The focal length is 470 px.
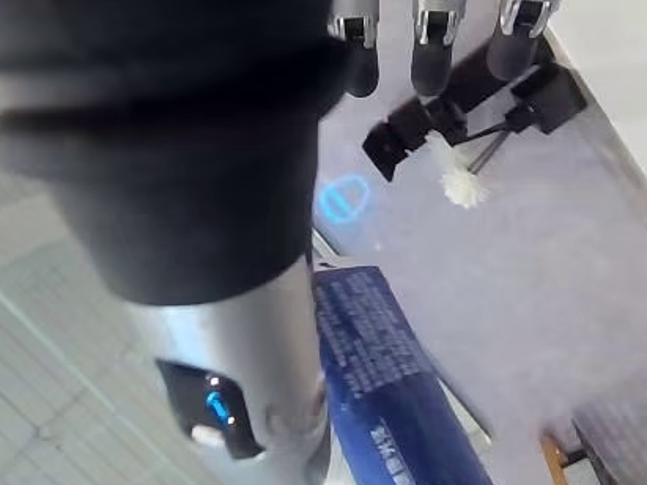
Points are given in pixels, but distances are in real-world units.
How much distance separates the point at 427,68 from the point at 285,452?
14.3 cm

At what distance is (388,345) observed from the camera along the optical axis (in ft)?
0.37

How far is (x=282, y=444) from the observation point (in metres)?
0.07

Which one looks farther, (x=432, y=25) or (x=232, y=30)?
(x=432, y=25)

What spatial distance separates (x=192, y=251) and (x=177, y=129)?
0.01 metres

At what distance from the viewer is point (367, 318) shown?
116mm

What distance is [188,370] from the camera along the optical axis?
0.219 ft

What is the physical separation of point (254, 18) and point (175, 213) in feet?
0.08

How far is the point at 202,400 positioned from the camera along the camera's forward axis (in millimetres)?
68

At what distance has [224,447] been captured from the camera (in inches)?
2.79

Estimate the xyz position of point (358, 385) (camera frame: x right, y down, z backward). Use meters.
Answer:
(0.008, 0.030, -0.104)

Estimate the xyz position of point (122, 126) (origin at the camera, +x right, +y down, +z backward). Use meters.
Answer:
(-0.021, -0.012, -0.051)

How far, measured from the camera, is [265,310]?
64mm

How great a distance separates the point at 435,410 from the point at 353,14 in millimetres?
110

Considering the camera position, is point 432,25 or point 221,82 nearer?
point 221,82

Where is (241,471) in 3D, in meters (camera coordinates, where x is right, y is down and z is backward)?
(-0.012, 0.034, -0.074)

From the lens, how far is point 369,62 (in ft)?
0.51

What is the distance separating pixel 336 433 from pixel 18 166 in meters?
0.07

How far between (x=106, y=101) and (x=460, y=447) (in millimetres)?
96

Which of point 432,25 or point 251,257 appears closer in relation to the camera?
point 251,257

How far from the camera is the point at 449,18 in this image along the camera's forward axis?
0.15 meters
